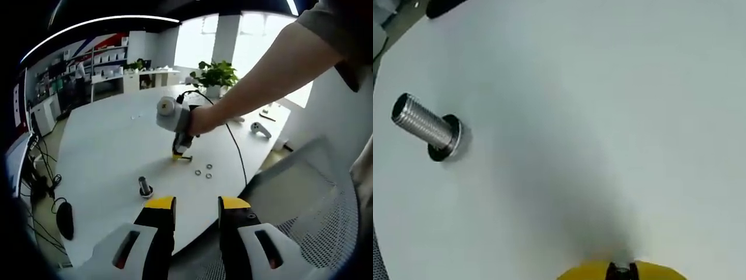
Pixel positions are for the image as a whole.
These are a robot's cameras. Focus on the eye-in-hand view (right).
Prompt: Need depth of the surface at <518, 92> from the camera. Answer in a sentence.
Response: It's about 16.4 cm away.

Prompt: Need depth of the surface at <577, 113> from the camera. Answer in a sentence.
Response: It's about 14.6 cm away.

Prompt: Need depth of the stud seen at <425, 124> from the camera. Answer in a sentence.
Response: It's about 11.9 cm away.

Prompt: Need depth of the surface at <667, 254> from the camera. Answer in a sentence.
Response: It's about 10.1 cm away.

